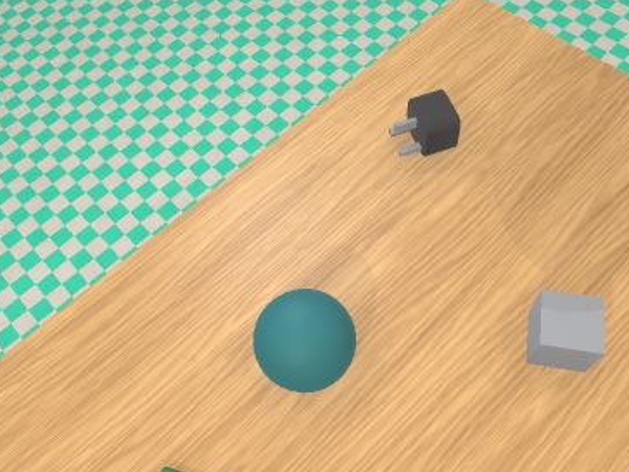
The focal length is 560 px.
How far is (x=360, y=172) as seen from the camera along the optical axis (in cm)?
46.4

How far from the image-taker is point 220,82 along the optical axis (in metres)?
1.797

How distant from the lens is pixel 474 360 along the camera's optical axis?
374 mm

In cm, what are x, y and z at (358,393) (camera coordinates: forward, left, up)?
(37.1, -2.9, -10.6)

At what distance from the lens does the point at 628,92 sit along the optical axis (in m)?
0.476

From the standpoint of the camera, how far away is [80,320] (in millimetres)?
422

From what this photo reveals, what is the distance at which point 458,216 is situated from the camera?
43.2 cm

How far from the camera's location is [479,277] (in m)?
0.404

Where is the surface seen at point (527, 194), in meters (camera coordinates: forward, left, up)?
(0.436, -0.166, 0.031)

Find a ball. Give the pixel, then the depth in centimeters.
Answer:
(304, 341), 32.6 centimeters

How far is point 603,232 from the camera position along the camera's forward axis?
1.352 ft

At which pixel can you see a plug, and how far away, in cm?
(429,125), 43.5 cm
